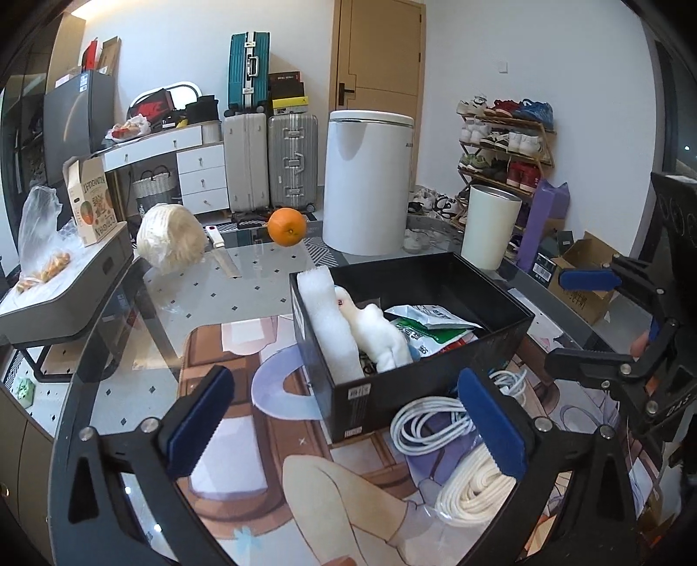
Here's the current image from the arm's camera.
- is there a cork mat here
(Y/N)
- N
- Straight-line distance, the spot at x=380, y=392 to the spot at x=363, y=463 (centimetres)?
- 6.3 cm
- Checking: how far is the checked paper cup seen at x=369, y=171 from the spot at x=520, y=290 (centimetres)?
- I can't tell, because I don't see any checked paper cup.
- At what distance from the camera does the spot at x=527, y=110 appear (centimetres)?
- 98.5 cm
- Roughly how far is the printed mat seen at x=244, y=392 from the spot at x=150, y=244 in the actual scene (centimetres)?
- 27.3 cm
